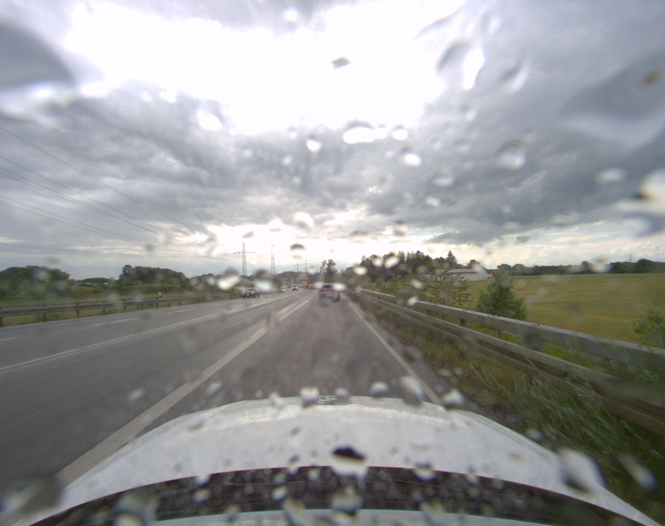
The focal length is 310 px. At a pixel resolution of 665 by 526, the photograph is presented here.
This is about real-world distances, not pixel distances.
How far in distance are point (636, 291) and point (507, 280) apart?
81.0 meters

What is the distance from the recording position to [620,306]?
147 feet

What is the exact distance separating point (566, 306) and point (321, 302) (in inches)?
1679

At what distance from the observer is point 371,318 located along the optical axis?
12005 millimetres

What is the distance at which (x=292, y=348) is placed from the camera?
6930 millimetres

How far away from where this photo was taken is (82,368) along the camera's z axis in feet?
17.6

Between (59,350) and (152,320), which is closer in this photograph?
(59,350)

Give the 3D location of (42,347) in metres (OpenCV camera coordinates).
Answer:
(-7.40, 2.13, 7.44)

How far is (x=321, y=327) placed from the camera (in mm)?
10020

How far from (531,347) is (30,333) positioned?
14395 mm

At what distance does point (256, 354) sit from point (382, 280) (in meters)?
58.2

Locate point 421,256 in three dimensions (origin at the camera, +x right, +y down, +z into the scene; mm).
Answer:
(9483, -663, 32974)

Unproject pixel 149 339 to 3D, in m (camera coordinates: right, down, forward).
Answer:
(-5.30, 2.17, 8.55)

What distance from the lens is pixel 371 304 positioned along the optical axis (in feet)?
57.0

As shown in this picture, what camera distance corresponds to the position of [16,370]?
5.24m

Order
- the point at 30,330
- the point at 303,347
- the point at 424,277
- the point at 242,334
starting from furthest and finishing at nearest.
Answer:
the point at 424,277 → the point at 30,330 → the point at 242,334 → the point at 303,347

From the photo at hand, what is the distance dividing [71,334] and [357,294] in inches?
809

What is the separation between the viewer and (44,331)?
10.2 metres

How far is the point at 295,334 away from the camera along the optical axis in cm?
880

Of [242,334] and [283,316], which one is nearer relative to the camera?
[242,334]

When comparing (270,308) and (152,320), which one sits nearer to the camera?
(152,320)

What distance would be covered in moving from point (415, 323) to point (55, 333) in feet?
38.0

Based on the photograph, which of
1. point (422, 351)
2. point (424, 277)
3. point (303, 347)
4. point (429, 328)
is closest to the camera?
point (422, 351)
